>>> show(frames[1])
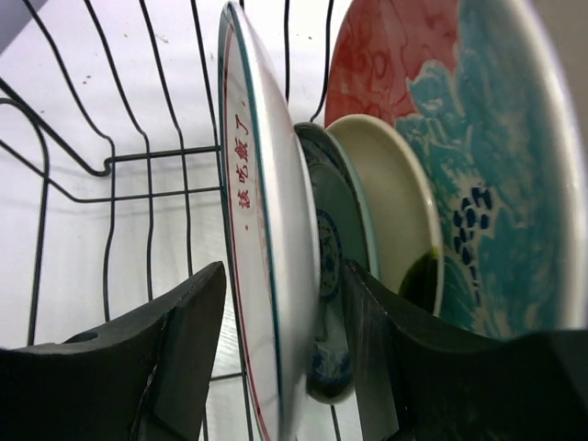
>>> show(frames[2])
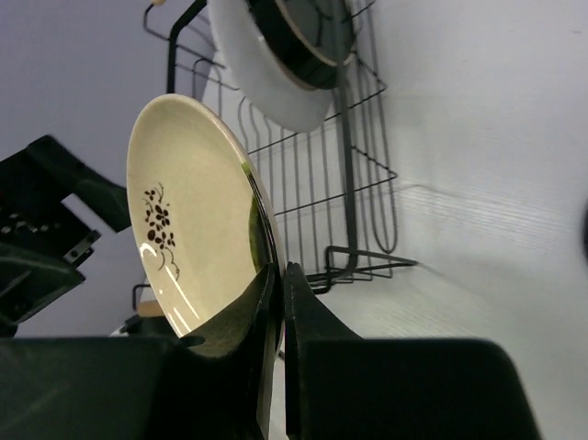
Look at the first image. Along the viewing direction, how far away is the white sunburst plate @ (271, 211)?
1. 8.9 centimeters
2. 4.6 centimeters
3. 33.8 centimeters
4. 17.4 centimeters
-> 1
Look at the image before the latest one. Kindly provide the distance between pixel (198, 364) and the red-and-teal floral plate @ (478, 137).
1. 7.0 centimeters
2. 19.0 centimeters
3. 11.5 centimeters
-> 3
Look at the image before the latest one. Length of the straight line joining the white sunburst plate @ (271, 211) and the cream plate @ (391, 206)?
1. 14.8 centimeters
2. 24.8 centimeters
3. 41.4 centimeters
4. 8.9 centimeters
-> 4
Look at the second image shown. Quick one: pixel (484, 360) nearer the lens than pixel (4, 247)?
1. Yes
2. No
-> 1
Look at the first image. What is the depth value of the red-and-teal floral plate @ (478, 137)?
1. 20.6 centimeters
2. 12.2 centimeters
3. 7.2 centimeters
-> 2
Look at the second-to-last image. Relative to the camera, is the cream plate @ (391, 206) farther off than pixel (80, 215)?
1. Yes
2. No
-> 2
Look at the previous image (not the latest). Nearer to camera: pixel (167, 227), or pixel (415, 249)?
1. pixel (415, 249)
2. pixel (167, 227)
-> 1
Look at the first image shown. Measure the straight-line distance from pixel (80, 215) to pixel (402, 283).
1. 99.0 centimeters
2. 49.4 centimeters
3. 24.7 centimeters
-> 3
